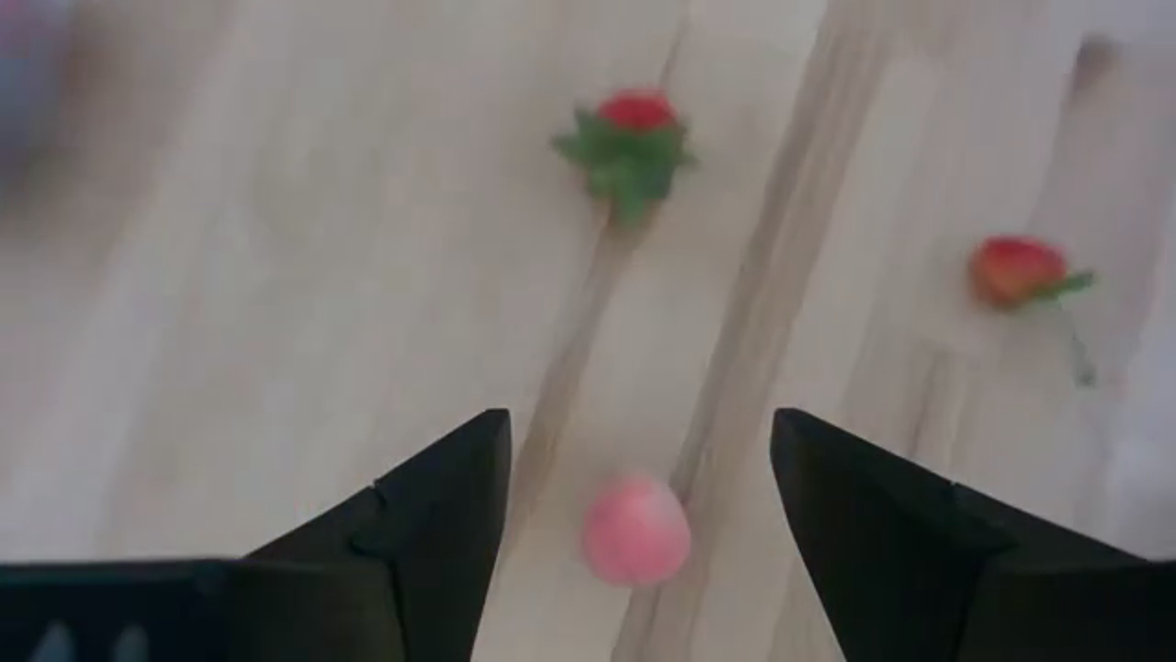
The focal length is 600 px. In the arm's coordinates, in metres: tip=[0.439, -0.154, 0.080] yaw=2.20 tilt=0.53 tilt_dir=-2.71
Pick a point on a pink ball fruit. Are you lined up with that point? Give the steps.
Pink ball fruit: pixel (638, 530)
Spot straight below the gripper: (597, 438)
Gap right in the image ≈ 0.008 m
Gap up in the image ≈ -0.024 m
Image right, in the arm's axes = (cos(yaw), sin(yaw)) = (cos(2.20), sin(2.20)) = (-0.589, 0.808)
Image up, in the arm's axes = (-sin(yaw), cos(yaw)) = (-0.808, -0.589)
Move = gap right × image right + gap up × image up = 0.008 × (-0.589, 0.808) + (-0.024) × (-0.808, -0.589) = (0.015, 0.021) m
Target = tip + move = (0.439, -0.154) + (0.015, 0.021) = (0.454, -0.133) m
Length of the move = √(0.015² + 0.021²) = 0.026 m
Lined up (within 0.02 m)? 0.026 ≥ 0.02, so no
